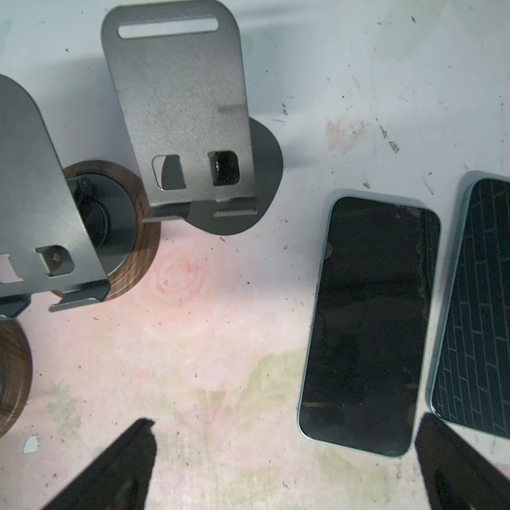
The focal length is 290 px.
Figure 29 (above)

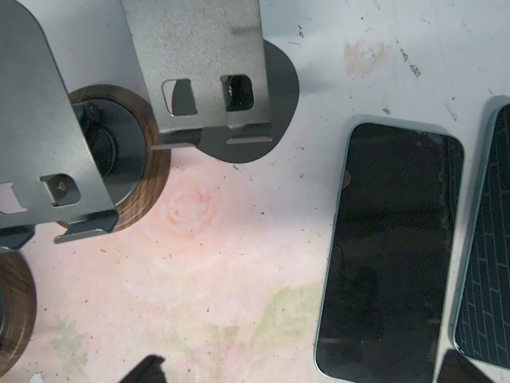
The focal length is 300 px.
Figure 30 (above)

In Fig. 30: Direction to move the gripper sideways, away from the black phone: left.
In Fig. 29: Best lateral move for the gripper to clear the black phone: left.
